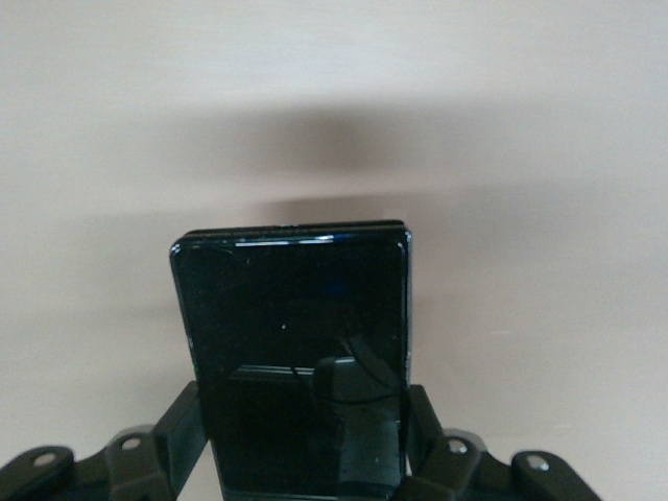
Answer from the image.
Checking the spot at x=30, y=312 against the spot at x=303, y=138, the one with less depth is the spot at x=303, y=138.
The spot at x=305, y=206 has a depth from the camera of 200 millimeters.
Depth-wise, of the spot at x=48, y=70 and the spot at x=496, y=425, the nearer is the spot at x=48, y=70.
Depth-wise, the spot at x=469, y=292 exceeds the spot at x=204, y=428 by 69 millimeters.
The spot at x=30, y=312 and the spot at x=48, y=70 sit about 128 millimeters from each other.
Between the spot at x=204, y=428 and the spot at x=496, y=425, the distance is 183 millimeters.
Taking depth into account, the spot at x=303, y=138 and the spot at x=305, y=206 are 33 millimeters apart.
